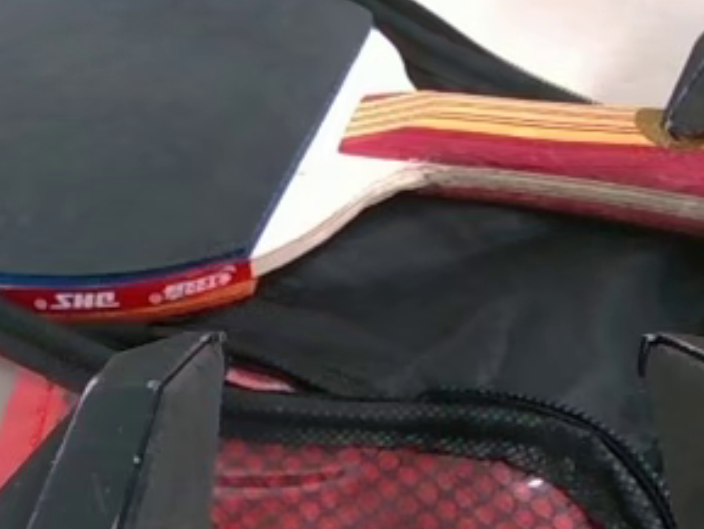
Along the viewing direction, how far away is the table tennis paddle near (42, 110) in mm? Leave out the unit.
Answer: 231
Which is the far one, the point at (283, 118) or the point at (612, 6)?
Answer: point at (612, 6)
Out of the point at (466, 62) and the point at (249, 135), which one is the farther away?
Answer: point at (466, 62)
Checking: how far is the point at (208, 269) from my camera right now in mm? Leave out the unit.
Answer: 198
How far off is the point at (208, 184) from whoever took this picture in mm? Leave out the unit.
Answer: 214
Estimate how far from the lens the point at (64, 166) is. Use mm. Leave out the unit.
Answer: 216
